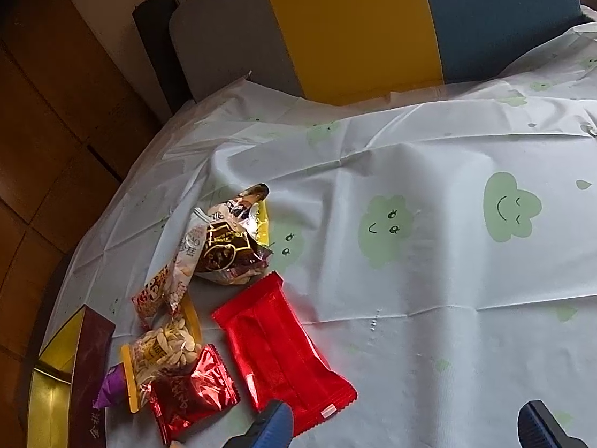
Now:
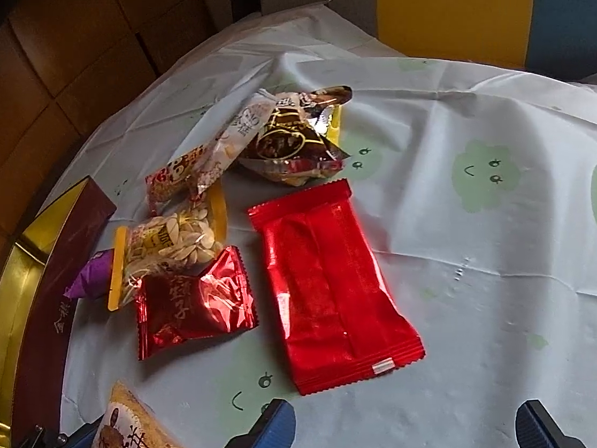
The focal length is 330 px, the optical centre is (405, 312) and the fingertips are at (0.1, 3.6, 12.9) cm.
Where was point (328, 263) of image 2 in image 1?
[274, 344]
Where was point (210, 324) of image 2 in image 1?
[206, 407]
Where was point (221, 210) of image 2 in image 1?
[194, 318]
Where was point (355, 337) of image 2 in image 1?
[303, 395]
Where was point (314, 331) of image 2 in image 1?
[274, 397]
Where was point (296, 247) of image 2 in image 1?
[250, 336]
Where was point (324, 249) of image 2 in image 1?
[269, 334]
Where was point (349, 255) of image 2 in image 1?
[286, 335]
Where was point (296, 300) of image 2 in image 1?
[258, 377]
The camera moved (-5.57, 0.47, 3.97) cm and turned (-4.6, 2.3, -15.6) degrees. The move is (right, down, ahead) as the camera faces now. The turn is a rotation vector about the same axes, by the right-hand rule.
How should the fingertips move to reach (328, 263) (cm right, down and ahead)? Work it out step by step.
Same point in image 1: (274, 344)
Lens distortion: too large to triangulate
Depth ≈ 16.1 cm
Right of the camera = (x − centre x) × depth ÷ focal length = (328 − 405) × 16.1 ÷ 330 = -3.8 cm
Down from the camera = (y − centre y) × depth ÷ focal length = (263 − 312) × 16.1 ÷ 330 = -2.4 cm
Offset = (right, down, depth) − fingertips = (-3.8, -2.4, 16.1) − (0.1, 3.6, 12.9) = (-3.9, -6.0, 3.2) cm
Between the fingers? no
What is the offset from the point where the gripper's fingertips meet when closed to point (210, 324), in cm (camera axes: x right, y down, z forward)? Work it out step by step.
Same point in image 1: (206, 407)
Lens distortion: too large to triangulate
Depth ≈ 15.2 cm
Right of the camera ≈ -10.3 cm
Down from the camera ≈ 0.6 cm
Offset = (right, down, depth) − fingertips = (-10.3, 0.6, 15.2) − (0.1, 3.6, 12.9) = (-10.4, -3.0, 2.3) cm
Between the fingers? no
